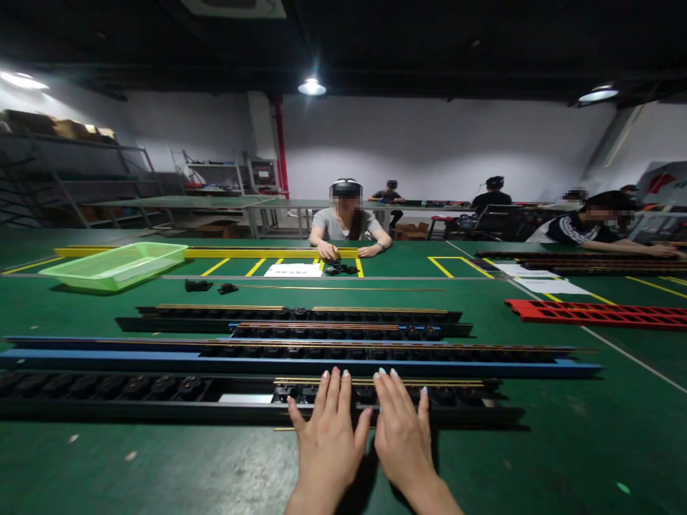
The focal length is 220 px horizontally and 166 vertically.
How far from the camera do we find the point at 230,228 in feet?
13.124

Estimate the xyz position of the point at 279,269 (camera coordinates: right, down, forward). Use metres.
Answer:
(-0.277, 0.070, 0.986)

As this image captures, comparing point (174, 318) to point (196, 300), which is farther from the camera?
point (196, 300)

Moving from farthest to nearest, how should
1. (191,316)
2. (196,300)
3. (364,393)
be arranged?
(196,300), (191,316), (364,393)

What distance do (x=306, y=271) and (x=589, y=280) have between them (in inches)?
48.91

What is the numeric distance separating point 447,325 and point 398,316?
120 millimetres

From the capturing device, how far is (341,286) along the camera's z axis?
2.684 ft

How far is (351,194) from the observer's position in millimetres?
1318

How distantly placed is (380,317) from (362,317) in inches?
1.71

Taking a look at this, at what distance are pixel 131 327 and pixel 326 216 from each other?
1.157m

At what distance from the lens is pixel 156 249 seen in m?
1.153

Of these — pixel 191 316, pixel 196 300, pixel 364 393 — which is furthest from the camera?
pixel 196 300

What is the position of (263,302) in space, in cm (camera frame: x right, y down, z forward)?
(-25.2, 19.1, 72.2)

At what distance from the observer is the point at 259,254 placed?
1.096m

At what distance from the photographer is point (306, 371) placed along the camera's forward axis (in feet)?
1.388

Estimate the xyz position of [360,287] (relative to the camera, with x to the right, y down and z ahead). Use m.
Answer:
(0.063, 0.145, 0.808)

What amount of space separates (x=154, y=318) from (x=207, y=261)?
2.023 ft

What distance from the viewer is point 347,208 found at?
1373mm

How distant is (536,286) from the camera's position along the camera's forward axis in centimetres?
87.3

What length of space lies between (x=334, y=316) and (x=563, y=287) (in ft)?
3.157

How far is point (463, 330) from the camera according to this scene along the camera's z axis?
0.554 metres
